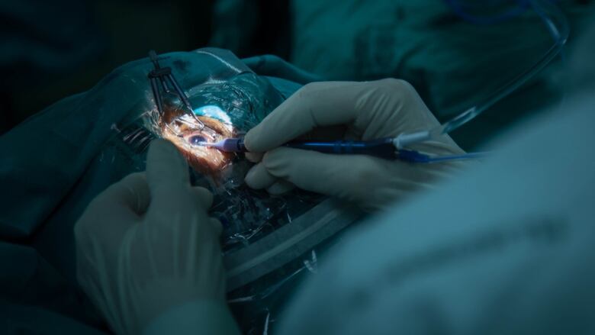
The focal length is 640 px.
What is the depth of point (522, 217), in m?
0.234
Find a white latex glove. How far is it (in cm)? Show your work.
Location: (350, 124)
Opposite edges: (246, 146), (449, 138)
Size in the image = √((449 - 246)² + (146 - 138)²) = 203 px
Actual size ≈ 12.9 cm
Distance = focal length × actual size / size in the image = 640 × 12.9 / 203 = 40.7 cm
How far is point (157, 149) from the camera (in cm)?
38.3
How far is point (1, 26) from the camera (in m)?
0.448
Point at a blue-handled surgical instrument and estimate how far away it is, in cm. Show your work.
Location: (347, 149)
Opposite edges: (198, 144), (480, 156)
Size in the image = √((480 - 198)² + (156 - 144)²) = 282 px
Actual size ≈ 17.3 cm
Distance = focal length × actual size / size in the image = 640 × 17.3 / 282 = 39.3 cm
